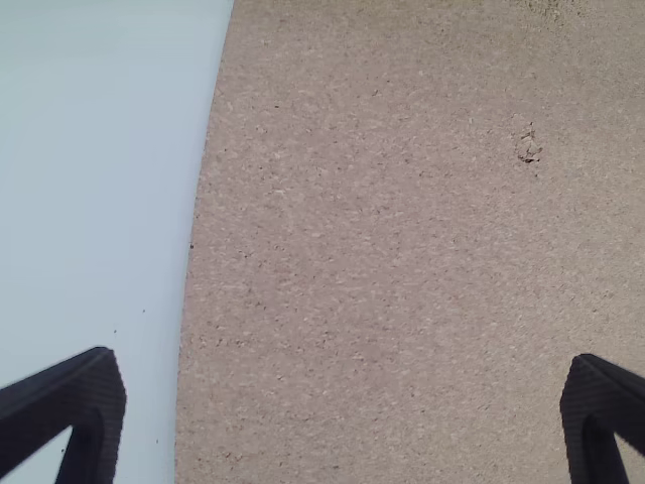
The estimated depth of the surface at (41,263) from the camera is 18 cm.
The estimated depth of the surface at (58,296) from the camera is 18 cm.
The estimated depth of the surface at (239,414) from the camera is 19 cm.
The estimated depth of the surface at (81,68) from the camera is 19 cm.
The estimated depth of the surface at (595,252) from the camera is 21 cm.
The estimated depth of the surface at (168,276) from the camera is 19 cm.
